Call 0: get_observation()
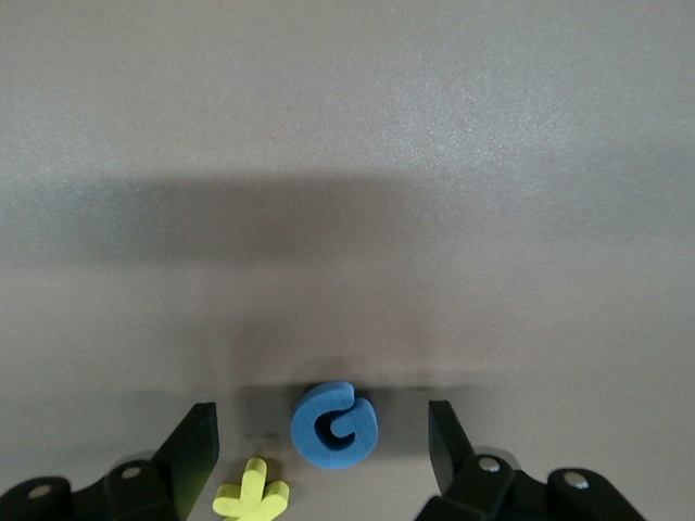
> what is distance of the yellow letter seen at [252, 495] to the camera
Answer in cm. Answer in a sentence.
It's about 15.8 cm away.
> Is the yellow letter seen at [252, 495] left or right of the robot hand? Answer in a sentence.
I'm going with left.
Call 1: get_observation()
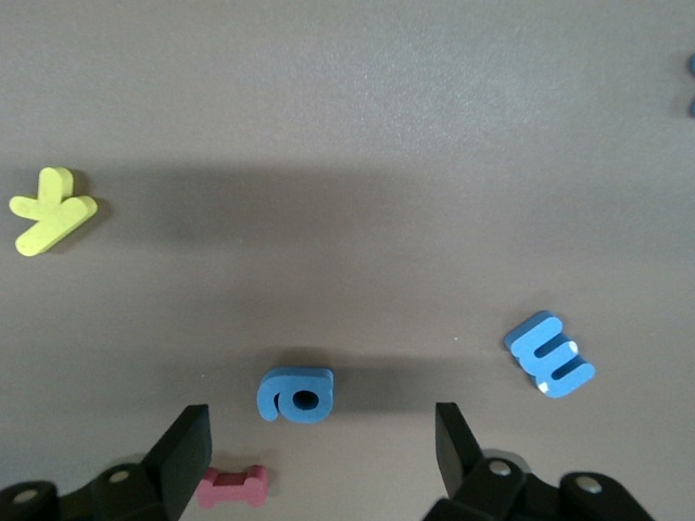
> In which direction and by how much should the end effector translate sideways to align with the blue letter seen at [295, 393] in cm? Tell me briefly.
Best guess: 1.3 cm to the left.
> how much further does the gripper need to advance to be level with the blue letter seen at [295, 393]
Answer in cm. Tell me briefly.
Looks like 2.2 cm.
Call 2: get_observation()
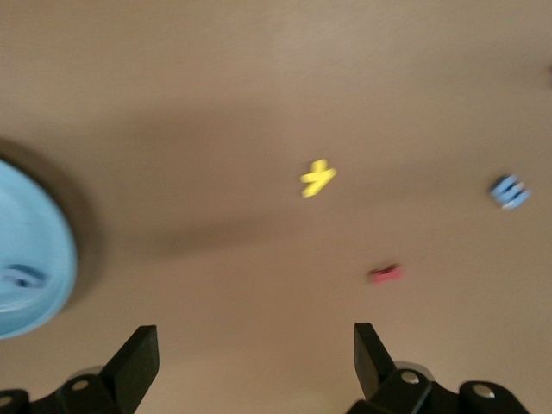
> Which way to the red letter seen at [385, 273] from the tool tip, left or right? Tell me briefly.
Looks like right.
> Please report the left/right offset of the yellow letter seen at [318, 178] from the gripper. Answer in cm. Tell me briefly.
Estimate: 5.2 cm to the right.
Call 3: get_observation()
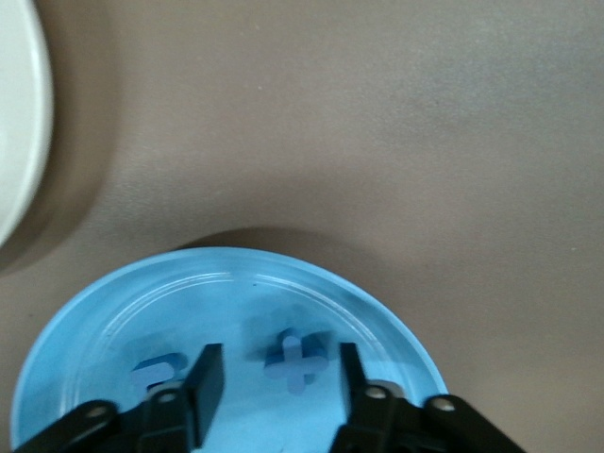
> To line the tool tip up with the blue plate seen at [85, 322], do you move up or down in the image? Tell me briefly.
Looks like up.
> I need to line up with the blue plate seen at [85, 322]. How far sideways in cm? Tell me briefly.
8.7 cm to the left, approximately.
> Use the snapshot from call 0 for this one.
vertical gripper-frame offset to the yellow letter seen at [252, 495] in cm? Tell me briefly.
Estimate: 2.8 cm down.
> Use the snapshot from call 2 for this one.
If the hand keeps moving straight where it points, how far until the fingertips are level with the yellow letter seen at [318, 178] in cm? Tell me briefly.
Approximately 16.9 cm.
